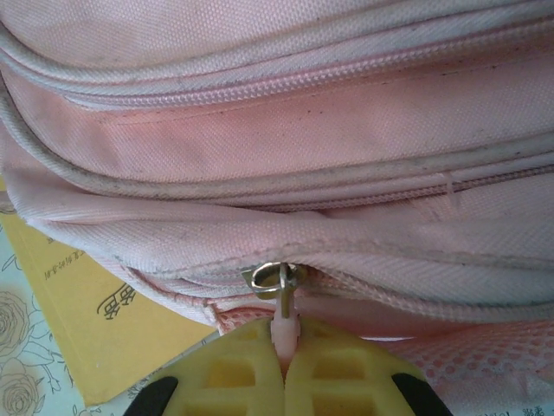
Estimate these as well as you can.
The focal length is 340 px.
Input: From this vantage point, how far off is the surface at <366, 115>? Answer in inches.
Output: 3.5 inches
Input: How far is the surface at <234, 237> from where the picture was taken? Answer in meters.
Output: 0.089 meters
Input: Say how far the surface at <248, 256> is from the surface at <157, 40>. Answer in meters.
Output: 0.060 meters
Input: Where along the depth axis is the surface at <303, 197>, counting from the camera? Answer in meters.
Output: 0.095 meters
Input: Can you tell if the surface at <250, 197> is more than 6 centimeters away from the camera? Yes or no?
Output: yes
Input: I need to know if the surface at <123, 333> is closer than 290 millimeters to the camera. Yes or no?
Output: yes
